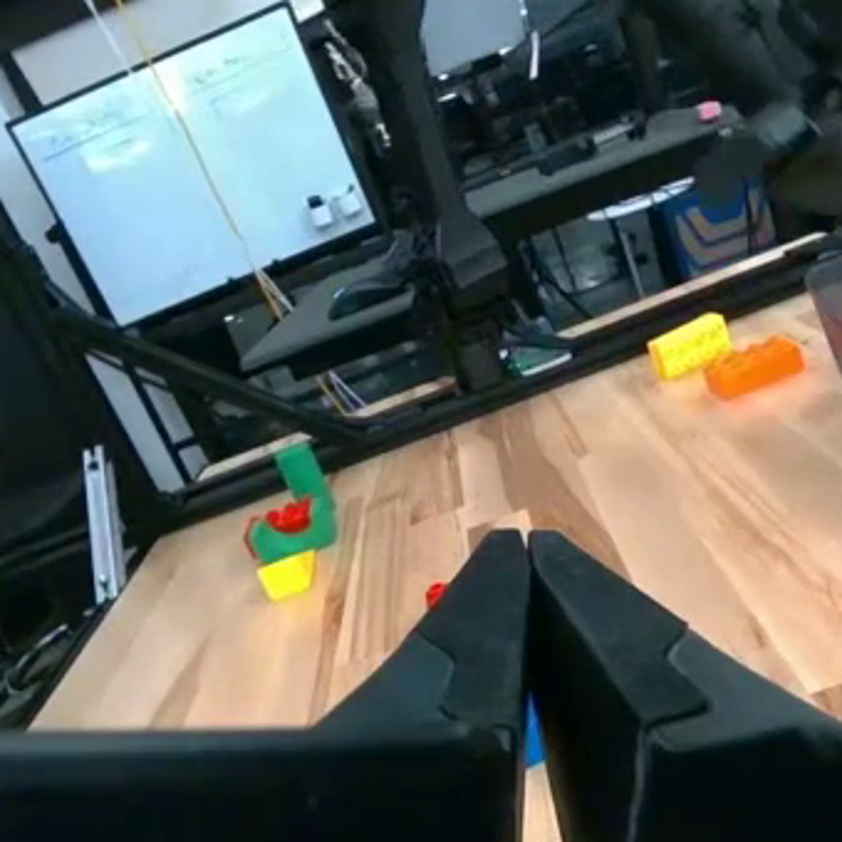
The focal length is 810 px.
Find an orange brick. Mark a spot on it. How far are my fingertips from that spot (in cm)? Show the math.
Where the fingertips would meet: at (536, 561), depth ≈ 10.9 cm
Orange brick: at (768, 362), depth ≈ 60.3 cm
Ahead = object depth - fingertip depth = 60.3 - 10.9 = 49.4 cm
Right of the fingertips ≈ 22.3 cm
Down from the fingertips ≈ -6.4 cm
Straight-line distance = sqrt(ahead^2 + right^2 + down^2) = sqrt(49.4^2 + 22.3^2 + (-6.4)^2) = 54.6 cm
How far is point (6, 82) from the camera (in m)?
3.669
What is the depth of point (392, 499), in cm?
67.2
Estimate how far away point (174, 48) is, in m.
3.622
